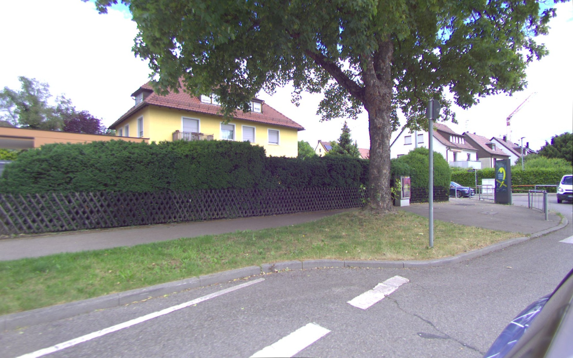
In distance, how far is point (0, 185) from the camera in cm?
639

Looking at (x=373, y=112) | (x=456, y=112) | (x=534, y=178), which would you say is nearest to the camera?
(x=373, y=112)

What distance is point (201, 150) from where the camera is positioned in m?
9.09

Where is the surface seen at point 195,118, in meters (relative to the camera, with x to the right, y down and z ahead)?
(-6.97, -4.39, 23.60)

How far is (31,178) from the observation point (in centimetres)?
670

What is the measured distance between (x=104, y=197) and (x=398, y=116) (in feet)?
39.1

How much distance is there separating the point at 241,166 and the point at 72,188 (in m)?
4.57

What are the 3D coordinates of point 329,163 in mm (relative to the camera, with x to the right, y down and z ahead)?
(2009, -518, 12700)

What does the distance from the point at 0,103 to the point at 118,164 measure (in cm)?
3081

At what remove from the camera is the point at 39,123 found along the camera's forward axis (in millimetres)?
29412

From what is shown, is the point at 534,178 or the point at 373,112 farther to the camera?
the point at 534,178

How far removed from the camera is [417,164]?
16387 millimetres

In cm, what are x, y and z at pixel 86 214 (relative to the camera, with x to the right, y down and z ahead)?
(-481, 92, 725)

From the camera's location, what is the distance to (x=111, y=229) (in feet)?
24.5

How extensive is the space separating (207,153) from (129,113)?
1763cm

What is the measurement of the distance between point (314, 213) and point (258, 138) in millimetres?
17589

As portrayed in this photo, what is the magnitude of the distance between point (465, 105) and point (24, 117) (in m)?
35.1

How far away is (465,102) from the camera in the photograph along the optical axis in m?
9.78

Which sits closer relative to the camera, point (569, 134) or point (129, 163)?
point (129, 163)

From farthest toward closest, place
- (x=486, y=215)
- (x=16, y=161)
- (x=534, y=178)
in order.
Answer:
1. (x=534, y=178)
2. (x=486, y=215)
3. (x=16, y=161)

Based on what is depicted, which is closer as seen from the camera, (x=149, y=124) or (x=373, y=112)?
(x=373, y=112)

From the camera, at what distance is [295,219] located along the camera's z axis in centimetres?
914

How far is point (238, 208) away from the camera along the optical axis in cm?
997
